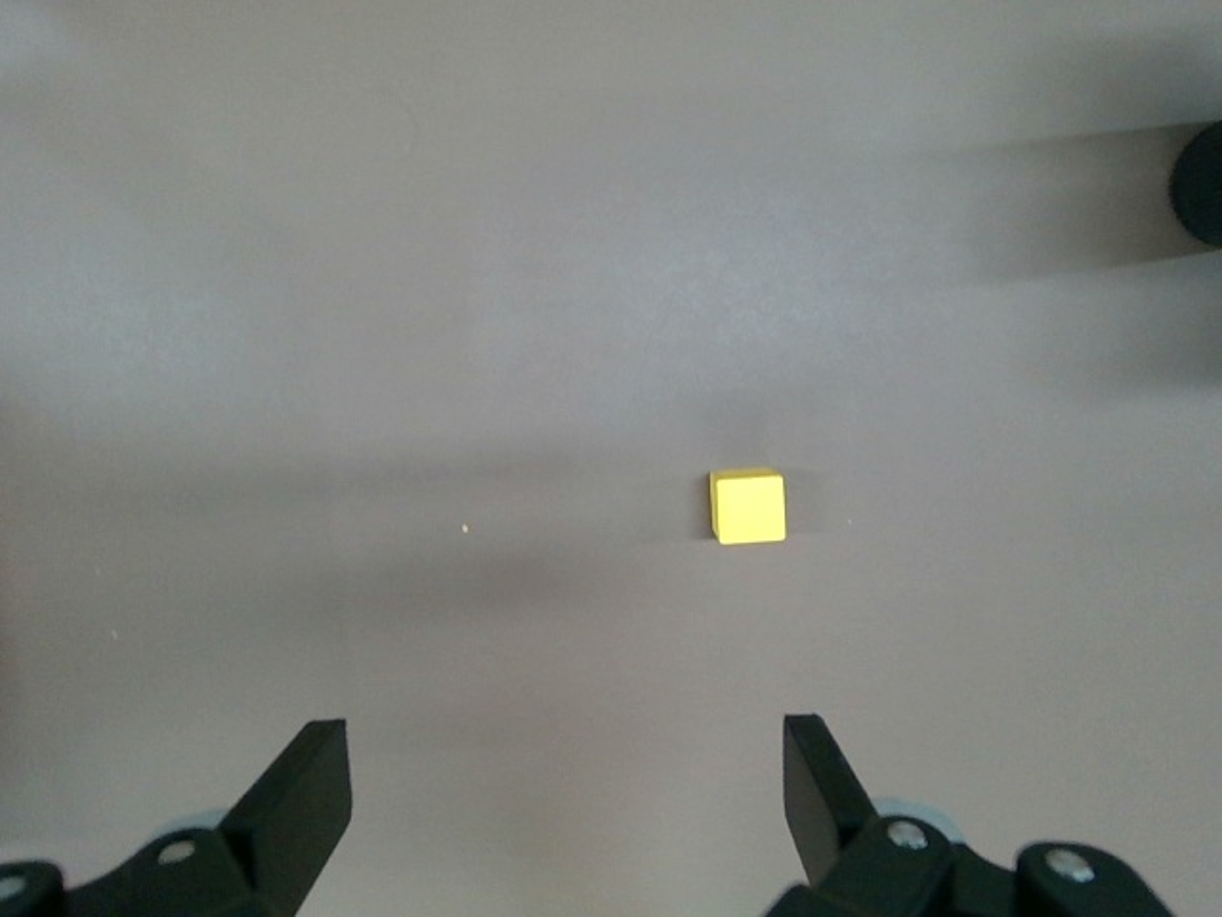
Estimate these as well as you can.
The real-world width of the yellow block at (745, 495) is close to 52 millimetres.
Measured from the camera, the yellow block at (745, 495) is 545 millimetres away.
